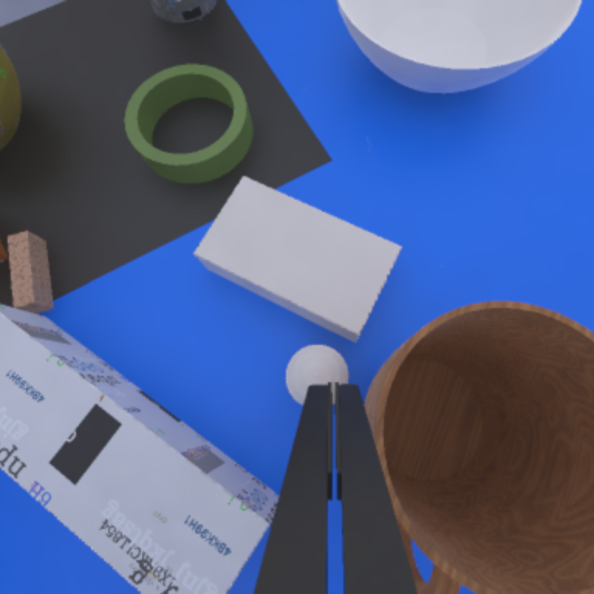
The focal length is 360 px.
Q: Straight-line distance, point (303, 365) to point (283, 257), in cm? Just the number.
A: 7.2
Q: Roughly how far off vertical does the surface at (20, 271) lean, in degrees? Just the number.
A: 89
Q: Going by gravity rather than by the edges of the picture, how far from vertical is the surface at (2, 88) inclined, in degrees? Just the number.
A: 10
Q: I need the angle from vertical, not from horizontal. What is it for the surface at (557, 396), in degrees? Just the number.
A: 2
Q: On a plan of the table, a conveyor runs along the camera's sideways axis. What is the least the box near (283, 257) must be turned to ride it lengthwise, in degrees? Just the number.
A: 28
